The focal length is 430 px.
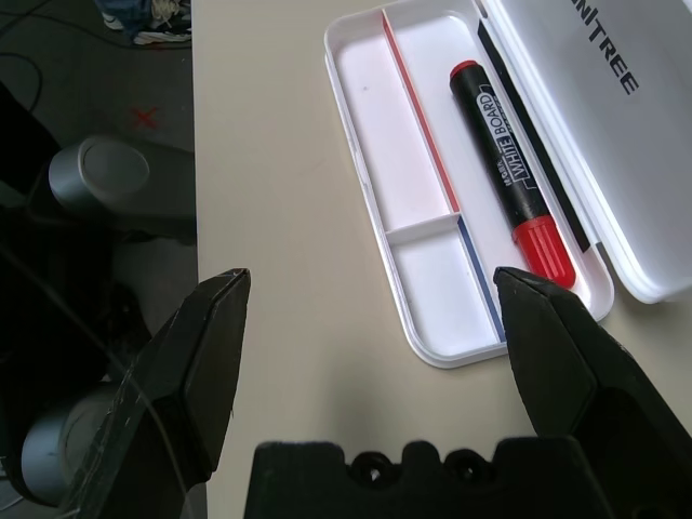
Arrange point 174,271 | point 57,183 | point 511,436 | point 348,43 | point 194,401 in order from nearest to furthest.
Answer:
point 194,401
point 511,436
point 348,43
point 57,183
point 174,271

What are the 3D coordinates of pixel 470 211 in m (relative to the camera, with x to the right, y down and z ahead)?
(0.063, -0.022, 0.205)

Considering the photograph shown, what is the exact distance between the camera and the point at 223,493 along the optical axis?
0.184 meters

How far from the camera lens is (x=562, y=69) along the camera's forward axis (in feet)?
0.614

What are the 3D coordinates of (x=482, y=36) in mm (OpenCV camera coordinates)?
(77, -120, 230)

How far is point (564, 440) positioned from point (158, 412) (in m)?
0.067

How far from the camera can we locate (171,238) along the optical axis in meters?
0.449

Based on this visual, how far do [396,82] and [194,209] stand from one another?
26.9 cm

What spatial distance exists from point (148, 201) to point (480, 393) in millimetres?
345

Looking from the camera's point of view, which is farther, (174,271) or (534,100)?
(174,271)

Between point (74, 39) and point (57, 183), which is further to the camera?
point (74, 39)

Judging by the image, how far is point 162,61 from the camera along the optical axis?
4.111 ft

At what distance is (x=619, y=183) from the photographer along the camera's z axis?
0.550 ft

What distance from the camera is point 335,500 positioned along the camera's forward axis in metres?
0.057

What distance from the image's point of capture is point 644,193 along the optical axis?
155 millimetres

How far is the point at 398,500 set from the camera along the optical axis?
0.057 metres

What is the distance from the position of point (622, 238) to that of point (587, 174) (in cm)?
3.2

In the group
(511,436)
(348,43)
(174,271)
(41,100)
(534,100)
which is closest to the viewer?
(511,436)

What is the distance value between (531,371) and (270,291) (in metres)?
0.137

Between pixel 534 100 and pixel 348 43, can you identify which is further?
pixel 348 43

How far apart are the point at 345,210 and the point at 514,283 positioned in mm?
121

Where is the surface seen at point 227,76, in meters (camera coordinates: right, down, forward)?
(-0.070, -0.113, 0.265)

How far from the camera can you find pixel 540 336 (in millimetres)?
98
